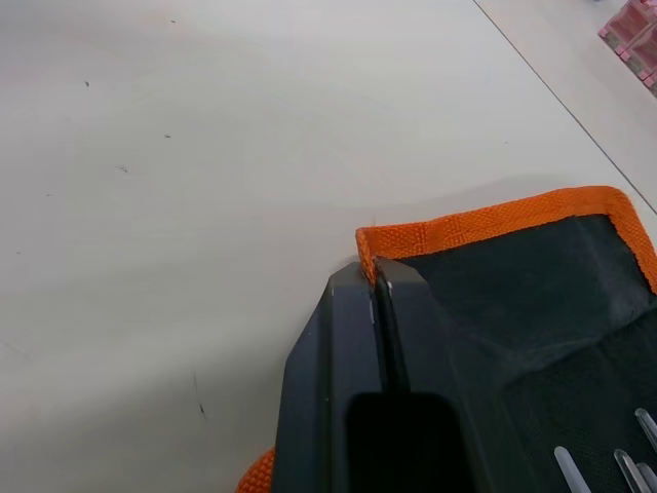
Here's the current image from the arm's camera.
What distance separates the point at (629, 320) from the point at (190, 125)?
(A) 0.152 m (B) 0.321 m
A
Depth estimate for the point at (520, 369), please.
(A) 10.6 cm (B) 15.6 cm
A
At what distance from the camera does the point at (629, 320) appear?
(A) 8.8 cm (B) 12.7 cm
B
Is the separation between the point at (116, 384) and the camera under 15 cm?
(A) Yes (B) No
A
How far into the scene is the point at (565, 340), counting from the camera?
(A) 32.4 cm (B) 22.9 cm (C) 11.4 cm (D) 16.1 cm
C
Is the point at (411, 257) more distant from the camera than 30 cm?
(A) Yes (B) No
B
